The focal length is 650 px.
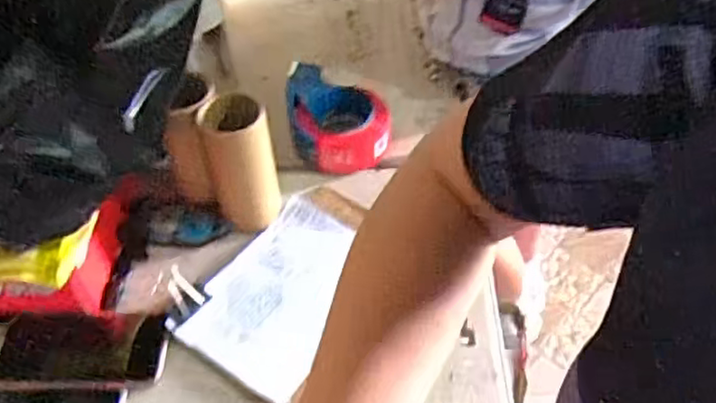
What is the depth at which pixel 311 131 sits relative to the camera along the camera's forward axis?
81.8 centimetres

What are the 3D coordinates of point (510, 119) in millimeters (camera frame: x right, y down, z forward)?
(71, -38, 303)

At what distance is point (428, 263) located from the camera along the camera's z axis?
0.385 meters

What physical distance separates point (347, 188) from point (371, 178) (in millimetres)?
36

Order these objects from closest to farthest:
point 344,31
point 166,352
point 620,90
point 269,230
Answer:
point 620,90
point 166,352
point 269,230
point 344,31

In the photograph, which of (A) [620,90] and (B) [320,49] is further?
(B) [320,49]

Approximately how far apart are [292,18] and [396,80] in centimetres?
19.6

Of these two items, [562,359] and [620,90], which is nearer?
[620,90]

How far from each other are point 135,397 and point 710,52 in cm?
58.8

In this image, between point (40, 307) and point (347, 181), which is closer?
point (40, 307)

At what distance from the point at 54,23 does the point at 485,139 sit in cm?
60.2

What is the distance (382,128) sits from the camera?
2.651 feet

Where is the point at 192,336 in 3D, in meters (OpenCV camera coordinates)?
(-0.167, 0.136, 0.664)

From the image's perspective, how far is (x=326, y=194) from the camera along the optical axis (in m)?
0.798

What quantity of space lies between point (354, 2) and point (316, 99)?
343 mm

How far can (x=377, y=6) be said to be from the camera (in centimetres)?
110.3

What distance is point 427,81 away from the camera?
0.948m

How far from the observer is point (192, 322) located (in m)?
0.672

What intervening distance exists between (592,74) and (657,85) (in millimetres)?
31

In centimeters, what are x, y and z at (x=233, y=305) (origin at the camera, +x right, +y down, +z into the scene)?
(-13.1, 10.9, 69.1)

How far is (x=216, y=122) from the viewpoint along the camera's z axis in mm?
668

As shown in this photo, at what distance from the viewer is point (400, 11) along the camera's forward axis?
1094 mm

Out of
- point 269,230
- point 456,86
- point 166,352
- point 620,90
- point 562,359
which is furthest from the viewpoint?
point 562,359
